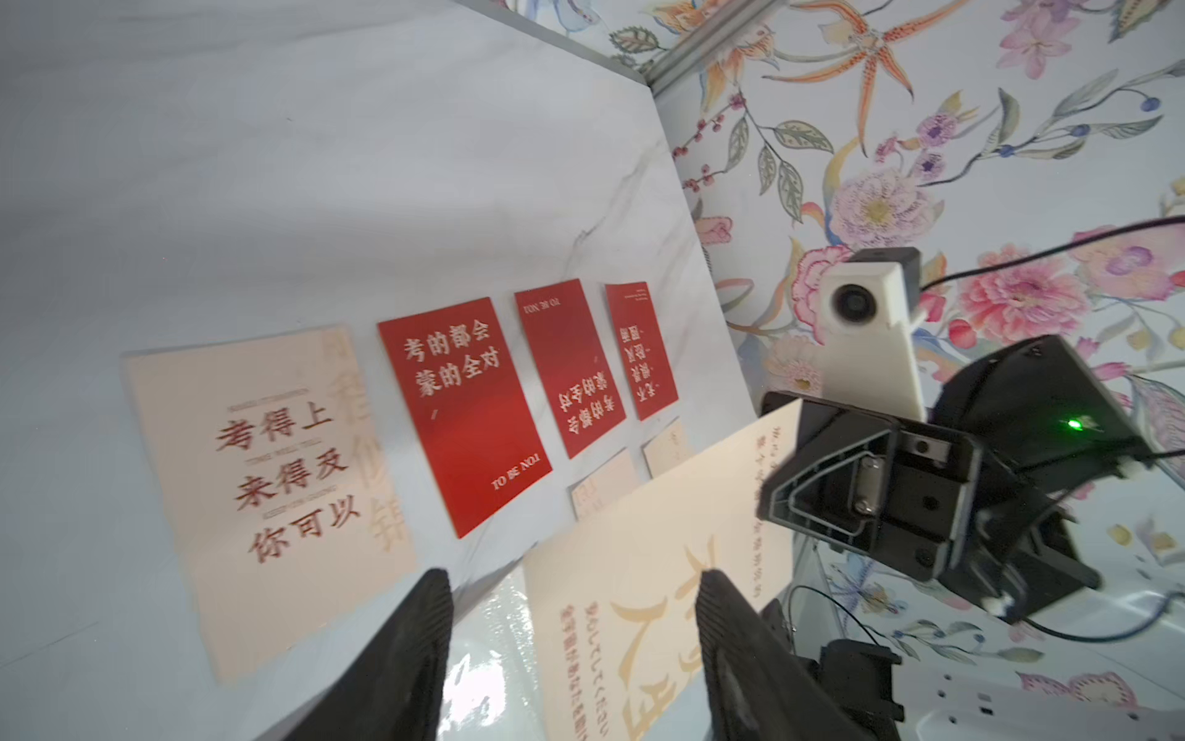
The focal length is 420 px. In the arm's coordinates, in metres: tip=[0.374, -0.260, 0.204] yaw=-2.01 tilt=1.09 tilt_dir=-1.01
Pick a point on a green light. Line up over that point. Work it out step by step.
Green light: at (1072, 423)
Going straight down, the gripper lands at: (327, 562)
Offset right in the picture ~ 0.242 m
Offset up in the picture ~ 0.059 m
Picture right, in the arm's axes = (cos(yaw), sin(yaw)) = (cos(-2.01), sin(-2.01)) = (-0.425, -0.905)
Picture up, in the arm's axes = (-sin(yaw), cos(yaw)) = (0.905, -0.425)
Move = offset right * picture right + offset up * picture up = 0.242 * (-0.425, -0.905) + 0.059 * (0.905, -0.425) = (-0.049, -0.244) m
Target = tip + move = (0.374, -0.260) + (-0.049, -0.244) = (0.325, -0.504) m
Length of the move = sqrt((-0.049)**2 + (-0.244)**2) = 0.249 m
Lined up to begin with (within 0.02 m)? 0.249 >= 0.02, so no
